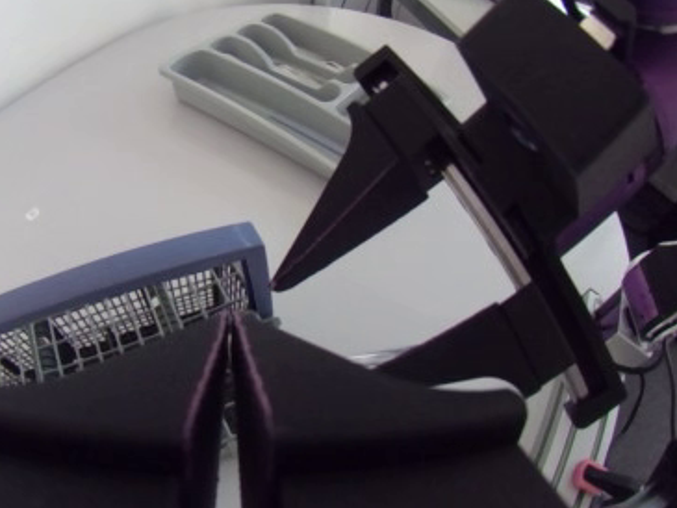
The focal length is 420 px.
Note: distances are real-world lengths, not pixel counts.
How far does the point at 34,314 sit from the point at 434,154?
0.561 feet

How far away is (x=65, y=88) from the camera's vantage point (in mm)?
550

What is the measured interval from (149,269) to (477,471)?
15.8cm

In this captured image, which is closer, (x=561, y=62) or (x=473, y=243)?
(x=561, y=62)

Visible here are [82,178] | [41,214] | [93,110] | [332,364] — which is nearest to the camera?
[332,364]

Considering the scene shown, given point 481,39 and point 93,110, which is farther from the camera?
point 93,110

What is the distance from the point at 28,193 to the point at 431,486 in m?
0.557

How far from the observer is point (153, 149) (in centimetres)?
49.7

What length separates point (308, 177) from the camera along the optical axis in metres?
0.515

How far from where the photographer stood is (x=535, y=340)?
4.83 inches

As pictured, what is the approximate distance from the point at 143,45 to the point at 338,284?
0.587 meters

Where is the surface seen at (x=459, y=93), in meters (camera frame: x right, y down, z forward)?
(0.230, -0.277, 0.702)

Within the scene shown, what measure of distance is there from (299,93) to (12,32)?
0.487 metres

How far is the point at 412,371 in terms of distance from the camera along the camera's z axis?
135 mm

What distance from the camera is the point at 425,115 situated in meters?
0.137

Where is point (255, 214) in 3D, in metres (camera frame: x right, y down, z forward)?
(-0.094, -0.045, 0.466)

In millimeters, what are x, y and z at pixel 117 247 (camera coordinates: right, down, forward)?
(-235, -4, 406)

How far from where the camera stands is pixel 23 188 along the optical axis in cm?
42.2

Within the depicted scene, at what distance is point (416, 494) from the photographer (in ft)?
0.135

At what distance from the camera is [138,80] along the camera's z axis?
0.582m

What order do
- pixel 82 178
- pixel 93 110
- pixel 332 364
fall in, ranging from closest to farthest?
pixel 332 364
pixel 82 178
pixel 93 110

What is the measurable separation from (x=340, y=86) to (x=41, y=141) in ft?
1.452

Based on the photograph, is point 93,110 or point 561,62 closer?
point 561,62
